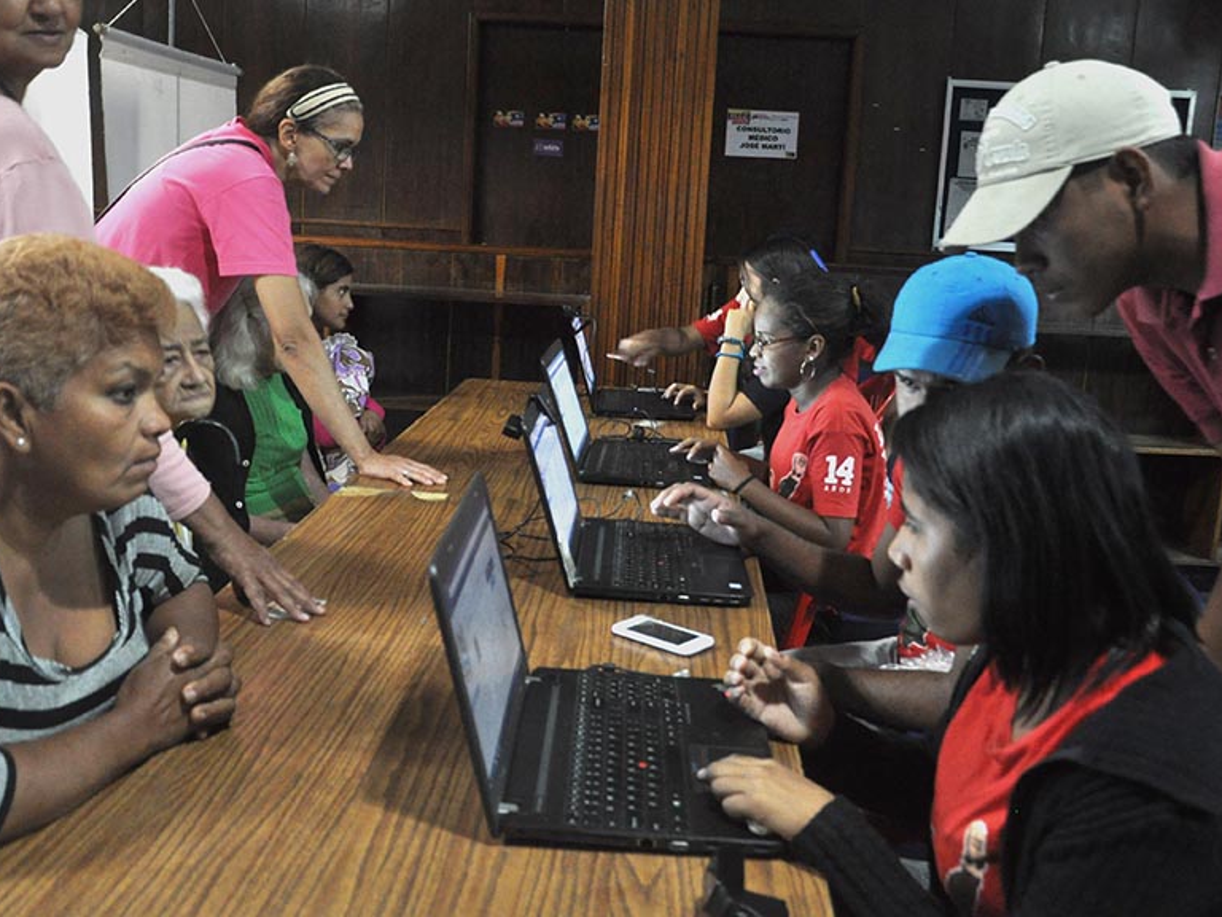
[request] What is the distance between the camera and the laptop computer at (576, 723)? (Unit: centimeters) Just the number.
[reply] 160.0
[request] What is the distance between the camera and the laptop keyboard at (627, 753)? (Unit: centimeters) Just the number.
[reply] 154.3
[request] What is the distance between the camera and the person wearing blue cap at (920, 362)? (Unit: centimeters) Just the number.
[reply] 211.4
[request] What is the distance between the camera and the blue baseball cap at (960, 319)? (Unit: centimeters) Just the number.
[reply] 209.8
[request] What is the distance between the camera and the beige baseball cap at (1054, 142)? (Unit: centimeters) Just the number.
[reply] 165.2
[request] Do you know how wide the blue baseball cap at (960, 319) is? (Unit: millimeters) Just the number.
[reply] 162
